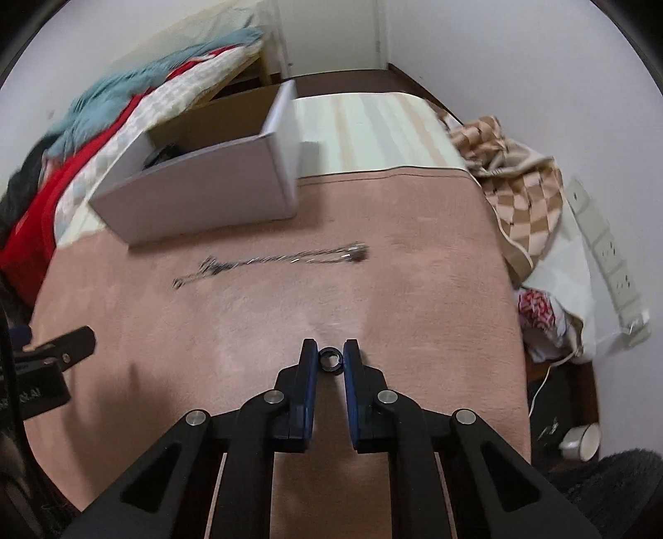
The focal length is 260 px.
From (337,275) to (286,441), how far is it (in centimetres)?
10.3

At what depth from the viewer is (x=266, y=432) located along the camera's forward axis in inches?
2.56

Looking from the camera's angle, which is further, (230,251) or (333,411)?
(230,251)

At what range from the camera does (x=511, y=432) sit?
9.5 cm

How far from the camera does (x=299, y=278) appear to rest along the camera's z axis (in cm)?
15.5

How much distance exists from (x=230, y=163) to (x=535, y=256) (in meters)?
0.570

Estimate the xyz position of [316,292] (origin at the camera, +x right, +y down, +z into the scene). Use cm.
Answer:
(-0.8, 0.6, 14.9)

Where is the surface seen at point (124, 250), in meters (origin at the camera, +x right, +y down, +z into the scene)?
(-0.205, -0.031, 0.192)

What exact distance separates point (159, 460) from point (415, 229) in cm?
18.0

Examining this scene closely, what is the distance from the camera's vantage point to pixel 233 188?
15.0 centimetres

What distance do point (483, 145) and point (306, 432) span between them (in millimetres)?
692

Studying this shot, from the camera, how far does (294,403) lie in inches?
3.14

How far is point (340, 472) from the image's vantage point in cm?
9.9

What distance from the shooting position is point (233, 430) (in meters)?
0.062

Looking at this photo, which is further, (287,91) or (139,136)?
(139,136)

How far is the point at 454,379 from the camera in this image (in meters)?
0.116

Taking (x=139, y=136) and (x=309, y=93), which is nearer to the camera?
(x=139, y=136)

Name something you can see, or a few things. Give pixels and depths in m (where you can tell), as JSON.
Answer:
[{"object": "small dark ring", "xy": [330, 360]}, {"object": "pink blanket", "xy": [373, 270], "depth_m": 0.152}, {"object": "open white cardboard box", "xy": [199, 195], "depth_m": 0.152}, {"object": "white bowl", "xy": [580, 442]}, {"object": "silver chain necklace", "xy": [269, 261]}, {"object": "checkered cloth", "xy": [514, 183], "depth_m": 0.482}]
